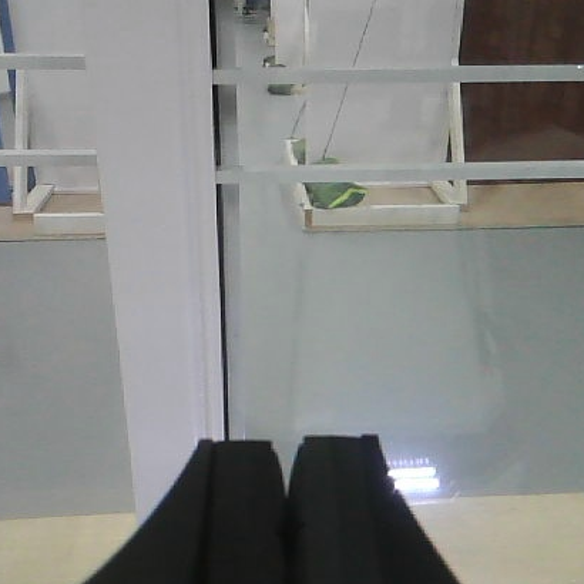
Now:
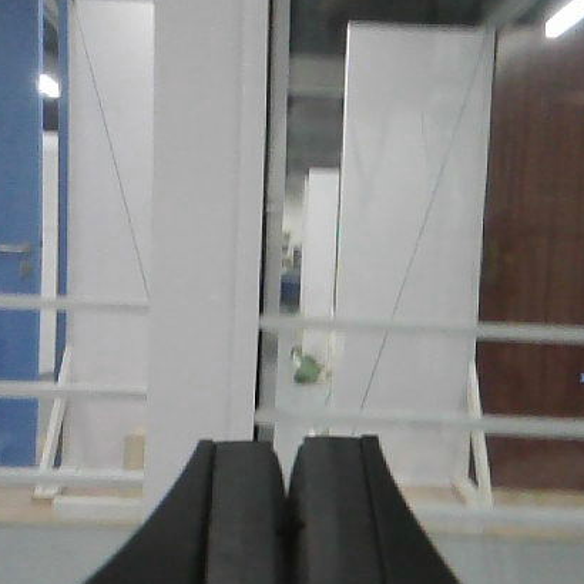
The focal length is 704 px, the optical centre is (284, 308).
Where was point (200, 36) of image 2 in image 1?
out of view
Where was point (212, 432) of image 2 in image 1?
[182, 112]
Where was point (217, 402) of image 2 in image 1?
[184, 77]
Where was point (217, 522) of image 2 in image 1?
on the gripper
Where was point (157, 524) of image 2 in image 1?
on the gripper
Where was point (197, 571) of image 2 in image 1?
on the gripper
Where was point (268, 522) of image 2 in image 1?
on the gripper
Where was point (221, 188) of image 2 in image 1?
out of view
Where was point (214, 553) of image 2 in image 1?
on the gripper
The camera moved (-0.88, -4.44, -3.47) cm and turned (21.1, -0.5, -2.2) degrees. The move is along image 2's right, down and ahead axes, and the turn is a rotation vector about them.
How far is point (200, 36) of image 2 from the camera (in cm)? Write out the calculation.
Same point in image 1: out of view, so can't triangulate
Depth: about 56.5 cm
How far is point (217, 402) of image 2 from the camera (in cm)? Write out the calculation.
Same point in image 1: (184, 77)
Lens distortion: small
Without the rotation = (184, 77) rotated by (-21.1, 0.5, 2.2) degrees = (199, 341)
Shift in y = 341 - 402 = -61 px
Pixels from centre = 341 - 308 = 33 px
Depth = (focal length * move down - pixels from centre * move ahead) / shift = (704 * (-4.44) - 33 * (-3.47)) / (-61) = (-3125.76 - (-114.51)) / (-61) = -3011.25 / (-61) = 49.4 cm
